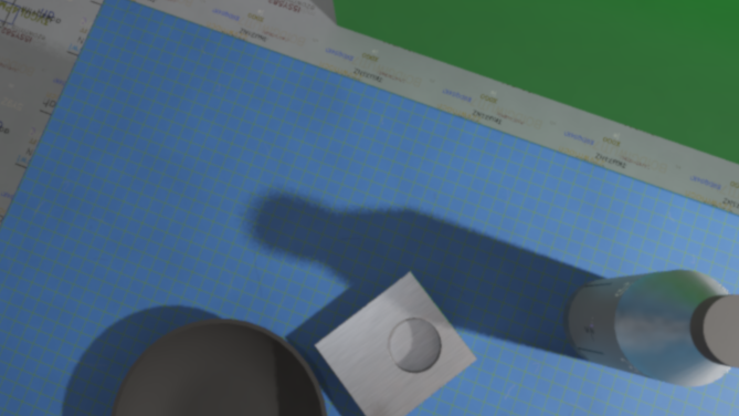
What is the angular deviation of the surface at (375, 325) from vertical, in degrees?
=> 90
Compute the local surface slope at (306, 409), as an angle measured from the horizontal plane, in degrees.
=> 42
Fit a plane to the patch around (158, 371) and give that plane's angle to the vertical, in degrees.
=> 46
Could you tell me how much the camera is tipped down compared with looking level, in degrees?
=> 82
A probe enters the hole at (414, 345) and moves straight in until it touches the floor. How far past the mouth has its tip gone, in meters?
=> 0.017
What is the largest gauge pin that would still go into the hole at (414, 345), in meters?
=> 0.035
